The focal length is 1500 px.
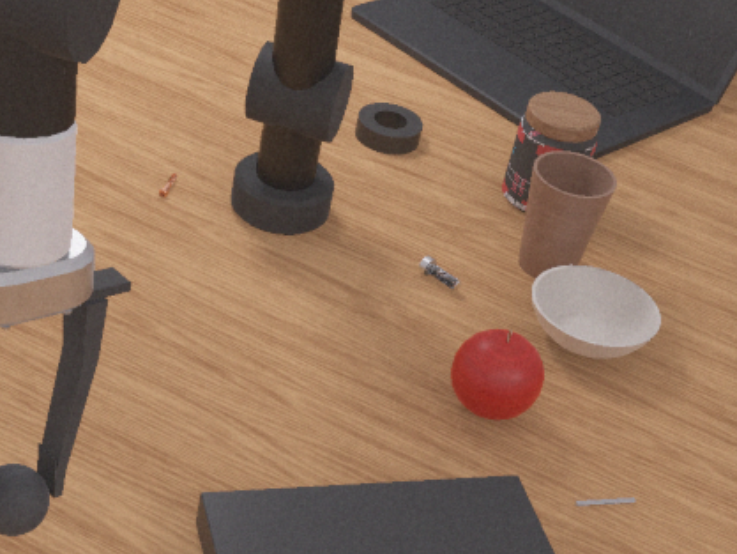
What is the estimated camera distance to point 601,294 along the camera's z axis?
1.26 meters

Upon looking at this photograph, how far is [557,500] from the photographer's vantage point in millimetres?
1070

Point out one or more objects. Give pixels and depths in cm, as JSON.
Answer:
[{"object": "cup", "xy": [561, 213], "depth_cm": 123.8}, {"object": "ball", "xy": [16, 500], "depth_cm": 79.2}]

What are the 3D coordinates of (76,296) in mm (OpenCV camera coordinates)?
(-145, 10, 741)

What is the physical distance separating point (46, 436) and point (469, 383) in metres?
0.38

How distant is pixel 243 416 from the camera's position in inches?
42.49

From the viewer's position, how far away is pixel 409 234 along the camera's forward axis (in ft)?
4.29

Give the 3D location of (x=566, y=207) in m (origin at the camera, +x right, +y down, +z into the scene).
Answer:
(0.160, -0.055, 1.233)

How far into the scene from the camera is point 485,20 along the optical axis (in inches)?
64.59

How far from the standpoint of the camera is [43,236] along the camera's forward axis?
0.71 meters

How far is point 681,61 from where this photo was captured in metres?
1.61

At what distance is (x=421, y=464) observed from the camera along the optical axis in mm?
1073
